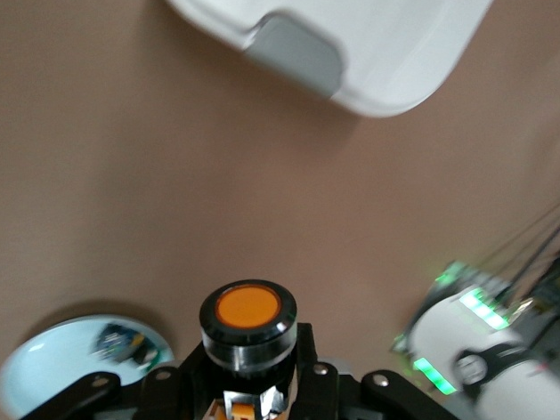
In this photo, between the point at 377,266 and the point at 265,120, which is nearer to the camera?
the point at 265,120

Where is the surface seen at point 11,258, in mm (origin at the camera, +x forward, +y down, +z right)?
(361, 51, -284)

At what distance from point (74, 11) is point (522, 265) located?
0.778 m

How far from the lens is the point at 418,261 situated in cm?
55.2

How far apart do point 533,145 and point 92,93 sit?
1.993ft

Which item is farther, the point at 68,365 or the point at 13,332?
the point at 68,365

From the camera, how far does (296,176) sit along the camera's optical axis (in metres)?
0.427

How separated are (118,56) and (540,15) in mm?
511

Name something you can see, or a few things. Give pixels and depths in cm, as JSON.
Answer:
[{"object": "orange switch", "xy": [248, 306], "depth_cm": 12.6}, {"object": "light blue plate", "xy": [48, 373], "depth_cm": 42.4}, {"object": "component", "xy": [123, 344], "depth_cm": 41.1}]

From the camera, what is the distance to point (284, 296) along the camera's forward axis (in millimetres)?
131

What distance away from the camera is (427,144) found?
1.532 feet

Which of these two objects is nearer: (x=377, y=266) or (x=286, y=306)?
(x=286, y=306)

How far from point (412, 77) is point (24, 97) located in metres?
0.334

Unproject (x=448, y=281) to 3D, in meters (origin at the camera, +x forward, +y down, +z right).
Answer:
(0.596, 0.125, 0.293)

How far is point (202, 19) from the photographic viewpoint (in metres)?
0.203

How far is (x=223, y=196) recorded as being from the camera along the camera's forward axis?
407 mm

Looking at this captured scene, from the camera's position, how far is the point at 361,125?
0.425 metres

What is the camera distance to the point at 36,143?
1.076ft
